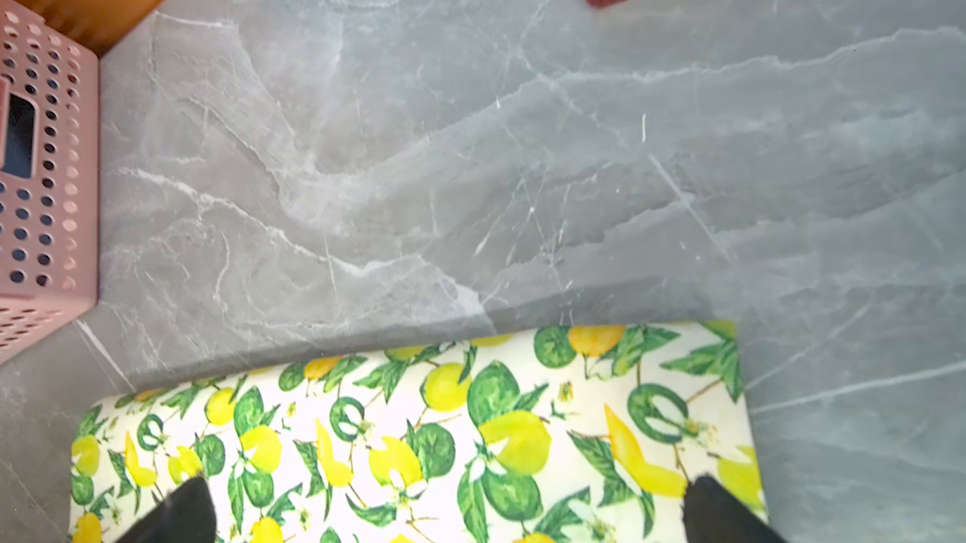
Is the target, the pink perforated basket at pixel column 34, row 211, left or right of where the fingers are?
left
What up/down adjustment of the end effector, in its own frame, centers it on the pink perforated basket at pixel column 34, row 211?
5.4 cm down
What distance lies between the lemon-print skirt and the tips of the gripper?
roughly 10.4 cm
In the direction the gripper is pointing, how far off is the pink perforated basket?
roughly 25.2 cm
